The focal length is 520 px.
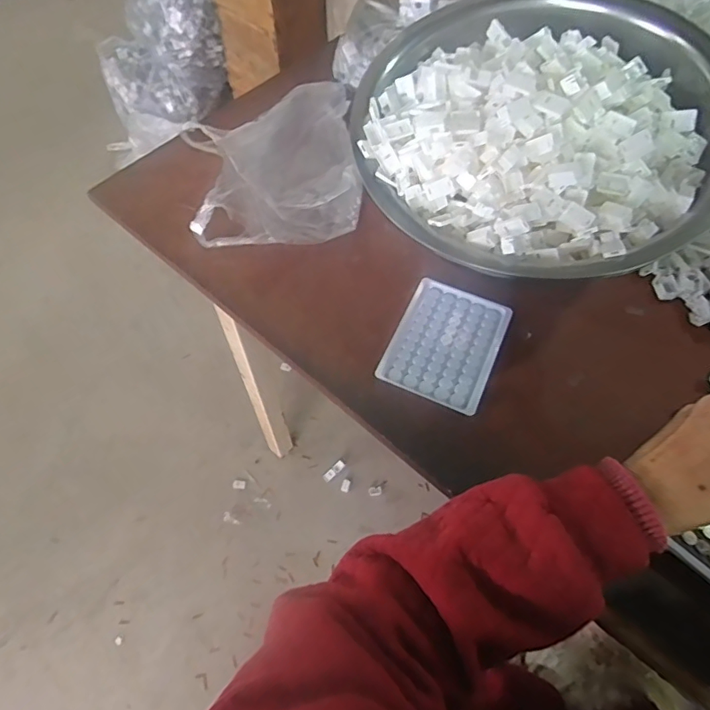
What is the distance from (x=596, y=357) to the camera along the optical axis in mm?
512

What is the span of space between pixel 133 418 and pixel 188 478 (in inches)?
8.20

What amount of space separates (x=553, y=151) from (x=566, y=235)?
7.5 centimetres

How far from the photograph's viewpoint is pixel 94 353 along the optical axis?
4.382 ft

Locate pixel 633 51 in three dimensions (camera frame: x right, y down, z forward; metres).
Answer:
(0.298, -0.325, 0.557)

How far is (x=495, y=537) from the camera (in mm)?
301

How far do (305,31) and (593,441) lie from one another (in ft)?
4.083

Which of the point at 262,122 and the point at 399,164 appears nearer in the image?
the point at 399,164

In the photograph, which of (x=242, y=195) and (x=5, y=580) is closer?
(x=242, y=195)

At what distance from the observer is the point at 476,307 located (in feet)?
1.742

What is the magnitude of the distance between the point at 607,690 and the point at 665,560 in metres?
0.156

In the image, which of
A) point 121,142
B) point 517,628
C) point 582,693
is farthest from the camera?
point 121,142

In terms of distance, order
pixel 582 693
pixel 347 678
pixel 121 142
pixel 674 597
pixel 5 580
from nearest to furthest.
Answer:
pixel 347 678, pixel 674 597, pixel 582 693, pixel 5 580, pixel 121 142

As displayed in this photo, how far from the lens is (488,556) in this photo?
0.295 m

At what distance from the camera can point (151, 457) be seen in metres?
1.168

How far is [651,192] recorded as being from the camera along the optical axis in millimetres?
449

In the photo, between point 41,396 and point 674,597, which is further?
point 41,396

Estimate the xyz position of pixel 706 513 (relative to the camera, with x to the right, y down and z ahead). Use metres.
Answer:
(0.198, 0.090, 0.294)

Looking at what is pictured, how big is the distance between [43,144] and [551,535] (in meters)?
1.942

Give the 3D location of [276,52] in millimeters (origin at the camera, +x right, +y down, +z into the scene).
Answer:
(-201, -771, 1323)

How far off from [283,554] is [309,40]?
4.025 ft

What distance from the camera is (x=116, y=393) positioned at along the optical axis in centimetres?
126.7

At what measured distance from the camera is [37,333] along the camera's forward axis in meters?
1.385
